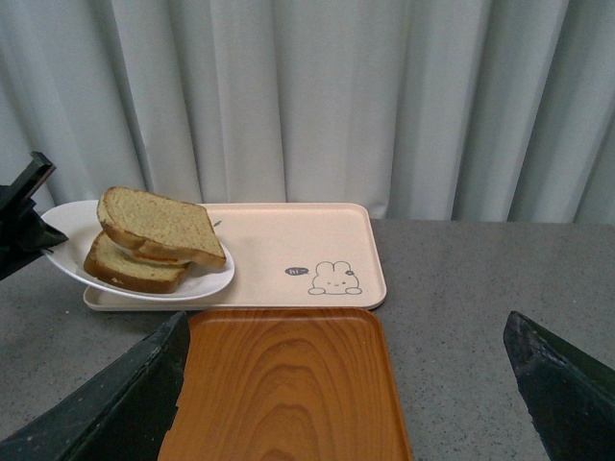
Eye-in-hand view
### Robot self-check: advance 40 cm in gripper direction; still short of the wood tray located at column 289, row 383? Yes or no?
No

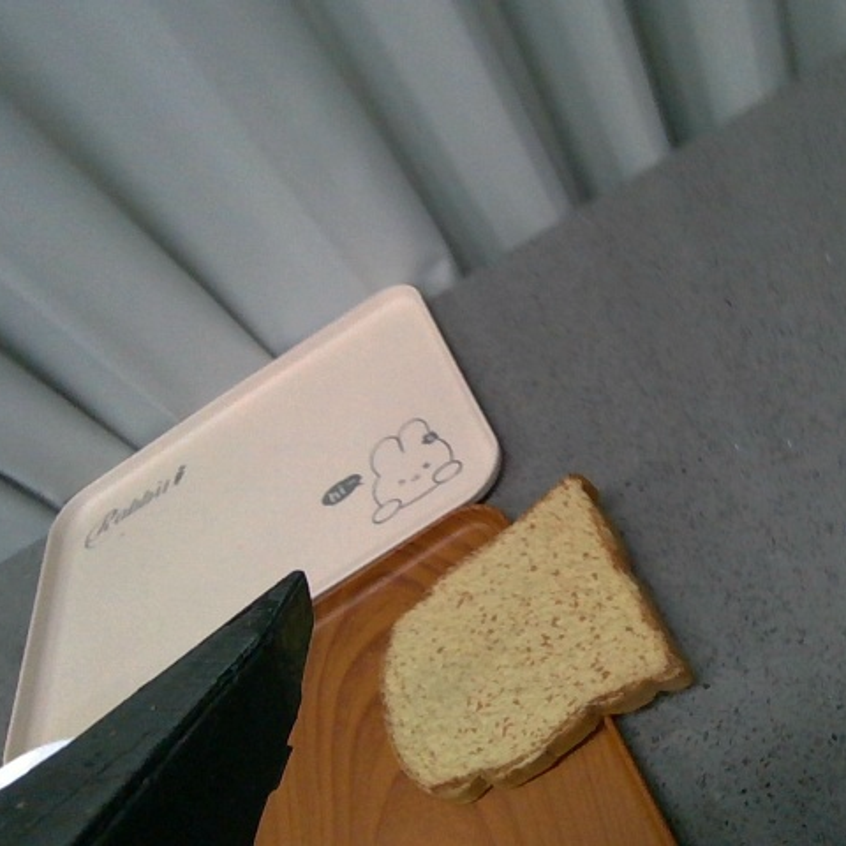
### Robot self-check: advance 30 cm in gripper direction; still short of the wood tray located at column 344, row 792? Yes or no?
No

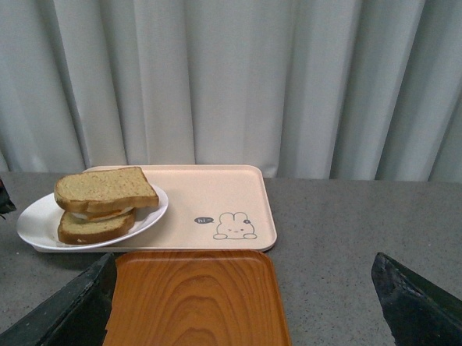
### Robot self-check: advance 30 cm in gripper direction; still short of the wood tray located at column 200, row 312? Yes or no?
No

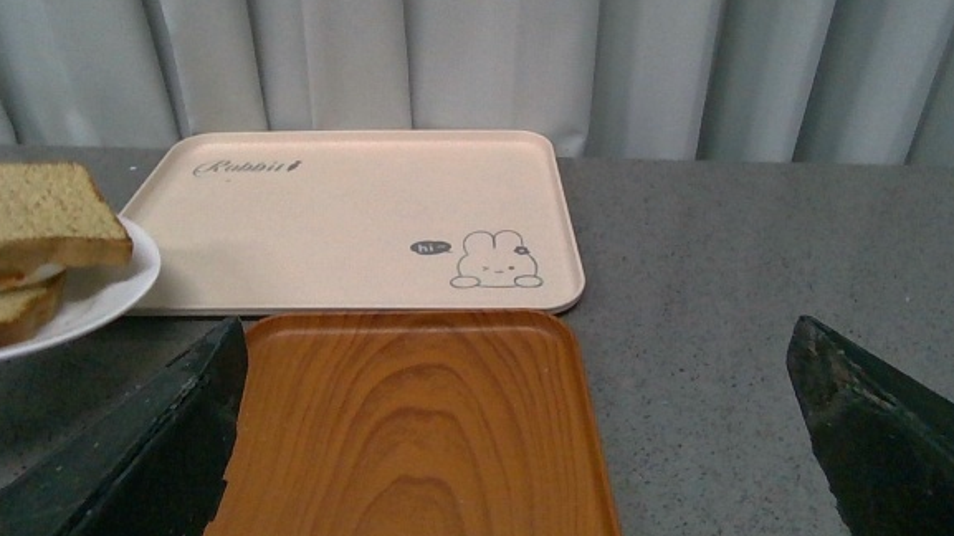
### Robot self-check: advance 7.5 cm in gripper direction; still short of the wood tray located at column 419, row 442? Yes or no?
Yes

